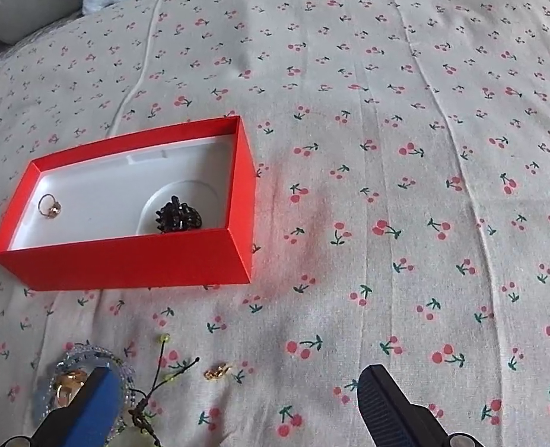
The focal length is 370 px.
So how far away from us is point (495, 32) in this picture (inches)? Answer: 12.6 inches
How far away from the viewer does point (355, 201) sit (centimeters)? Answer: 23.8 centimeters
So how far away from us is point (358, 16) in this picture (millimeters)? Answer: 355 millimeters
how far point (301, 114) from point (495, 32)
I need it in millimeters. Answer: 267 millimeters
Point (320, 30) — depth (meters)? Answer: 0.360 meters
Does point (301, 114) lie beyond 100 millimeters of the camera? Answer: yes
